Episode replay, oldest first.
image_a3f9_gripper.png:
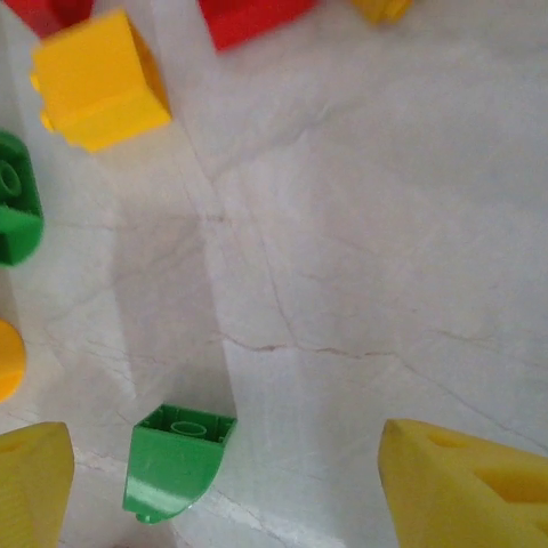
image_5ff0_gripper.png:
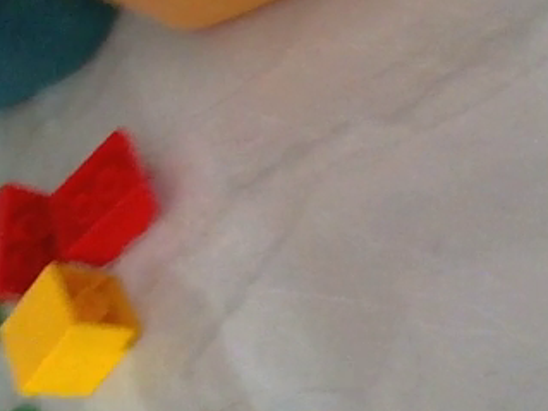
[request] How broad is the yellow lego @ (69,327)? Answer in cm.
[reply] About 5.4 cm, judging by the image.
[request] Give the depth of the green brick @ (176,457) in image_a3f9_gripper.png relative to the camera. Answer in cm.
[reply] Looks like 14.5 cm.
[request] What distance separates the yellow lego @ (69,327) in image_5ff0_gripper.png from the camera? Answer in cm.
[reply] It's 23.6 cm away.
